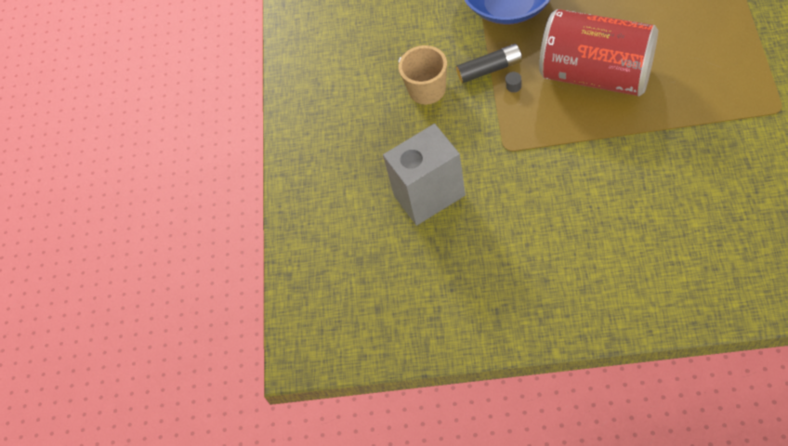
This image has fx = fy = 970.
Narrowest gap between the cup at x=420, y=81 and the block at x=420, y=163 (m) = 0.08
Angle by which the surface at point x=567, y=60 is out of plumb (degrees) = 30
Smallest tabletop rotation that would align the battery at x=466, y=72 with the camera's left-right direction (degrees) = 19
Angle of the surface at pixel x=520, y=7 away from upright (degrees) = 90
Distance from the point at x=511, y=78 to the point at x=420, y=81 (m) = 0.10
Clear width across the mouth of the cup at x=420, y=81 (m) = 0.05
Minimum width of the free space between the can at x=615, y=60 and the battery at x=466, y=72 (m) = 0.03
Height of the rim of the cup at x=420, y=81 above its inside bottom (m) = 0.04
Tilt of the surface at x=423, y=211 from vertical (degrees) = 0
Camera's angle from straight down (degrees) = 30
